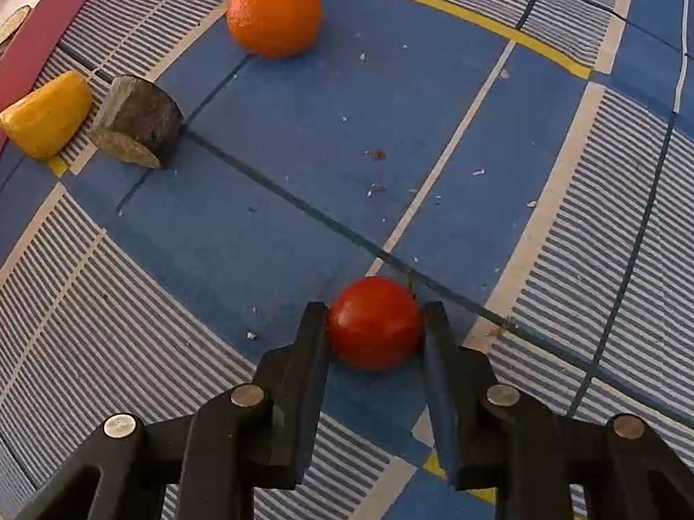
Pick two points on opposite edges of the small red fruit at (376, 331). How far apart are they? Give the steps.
Real size ≈ 2.6 cm
Opposite edges: (363, 277), (386, 368)
Size in the image = sqrt((386 - 363)^2 + (368 - 277)^2) = 94 px
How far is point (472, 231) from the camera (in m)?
0.137
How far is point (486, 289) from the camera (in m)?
0.128
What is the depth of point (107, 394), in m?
0.117
